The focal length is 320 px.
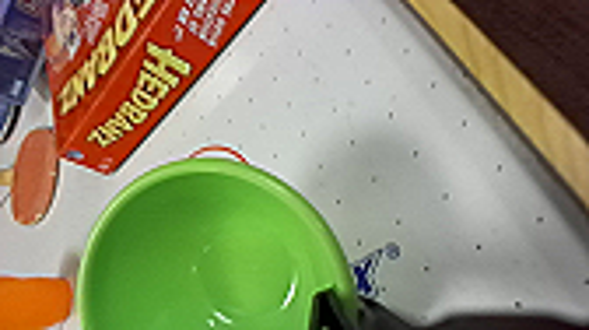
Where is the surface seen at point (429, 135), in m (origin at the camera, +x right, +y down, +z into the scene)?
(0.067, -0.015, 0.157)

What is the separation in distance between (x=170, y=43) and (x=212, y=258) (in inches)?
6.80

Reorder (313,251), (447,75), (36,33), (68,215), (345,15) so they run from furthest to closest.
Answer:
1. (36,33)
2. (68,215)
3. (345,15)
4. (447,75)
5. (313,251)

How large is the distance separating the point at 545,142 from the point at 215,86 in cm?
22.0

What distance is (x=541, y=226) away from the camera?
0.126 m

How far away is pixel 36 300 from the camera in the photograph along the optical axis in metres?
0.334

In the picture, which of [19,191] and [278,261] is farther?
[19,191]

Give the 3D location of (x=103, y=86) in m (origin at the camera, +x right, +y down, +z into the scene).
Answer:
(-0.163, -0.068, 0.272)

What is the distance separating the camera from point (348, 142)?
183 millimetres

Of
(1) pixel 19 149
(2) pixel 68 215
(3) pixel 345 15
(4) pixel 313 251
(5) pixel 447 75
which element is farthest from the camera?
(1) pixel 19 149

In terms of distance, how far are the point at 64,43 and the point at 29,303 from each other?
277 millimetres

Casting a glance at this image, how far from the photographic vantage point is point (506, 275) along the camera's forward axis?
0.131 m

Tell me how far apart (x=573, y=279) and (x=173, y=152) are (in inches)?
10.84

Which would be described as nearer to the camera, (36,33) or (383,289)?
(383,289)

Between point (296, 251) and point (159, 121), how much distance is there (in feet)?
0.697

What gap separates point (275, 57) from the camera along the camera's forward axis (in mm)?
226

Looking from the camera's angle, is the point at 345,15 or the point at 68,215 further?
the point at 68,215

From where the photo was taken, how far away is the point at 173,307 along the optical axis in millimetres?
166

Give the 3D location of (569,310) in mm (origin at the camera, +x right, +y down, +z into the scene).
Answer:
(103, 54, 118)

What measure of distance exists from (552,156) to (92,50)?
34.9 cm

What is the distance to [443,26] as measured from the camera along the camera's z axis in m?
0.142

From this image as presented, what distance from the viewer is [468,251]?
14.0 cm

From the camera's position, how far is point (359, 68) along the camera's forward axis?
0.185m
